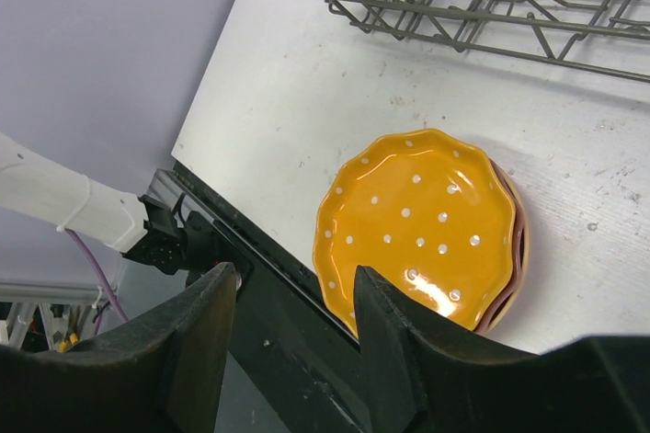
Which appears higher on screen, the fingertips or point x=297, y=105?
point x=297, y=105
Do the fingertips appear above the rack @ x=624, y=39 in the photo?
no
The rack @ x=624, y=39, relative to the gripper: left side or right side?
right
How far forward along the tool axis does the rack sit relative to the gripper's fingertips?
approx. 23.0 centimetres
